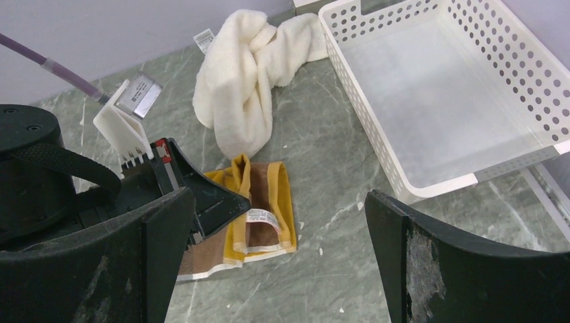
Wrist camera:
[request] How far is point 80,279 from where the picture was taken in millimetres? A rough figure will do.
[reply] 69 mm.
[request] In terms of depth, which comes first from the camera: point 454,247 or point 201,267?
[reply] Point 454,247.
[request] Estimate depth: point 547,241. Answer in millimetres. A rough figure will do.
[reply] 316 mm.
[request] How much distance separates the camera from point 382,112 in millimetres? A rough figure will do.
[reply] 408 mm.
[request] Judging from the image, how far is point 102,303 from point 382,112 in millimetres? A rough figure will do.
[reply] 391 mm.
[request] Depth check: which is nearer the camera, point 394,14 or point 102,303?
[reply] Point 102,303.
